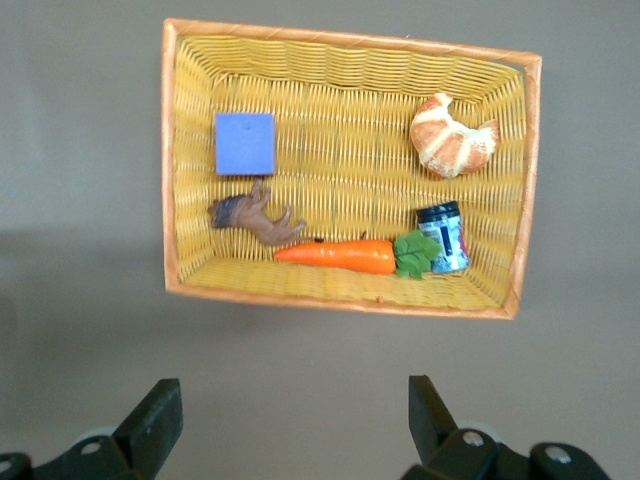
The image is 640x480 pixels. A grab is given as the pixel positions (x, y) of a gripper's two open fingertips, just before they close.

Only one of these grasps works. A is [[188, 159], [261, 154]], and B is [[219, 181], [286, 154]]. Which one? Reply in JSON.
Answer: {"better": "B", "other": "finger_hits_object"}

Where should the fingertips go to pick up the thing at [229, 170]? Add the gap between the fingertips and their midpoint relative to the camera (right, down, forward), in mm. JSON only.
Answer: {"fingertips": [[212, 148], [285, 148]], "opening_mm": 81, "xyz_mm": [-81, -104, 432]}

